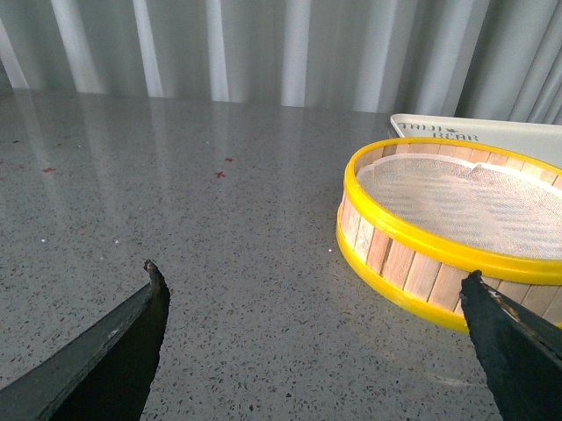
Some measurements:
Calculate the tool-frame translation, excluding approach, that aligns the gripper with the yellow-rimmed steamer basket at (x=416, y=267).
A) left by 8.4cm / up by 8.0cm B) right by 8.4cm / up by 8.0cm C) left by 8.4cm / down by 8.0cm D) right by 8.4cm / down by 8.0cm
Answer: D)
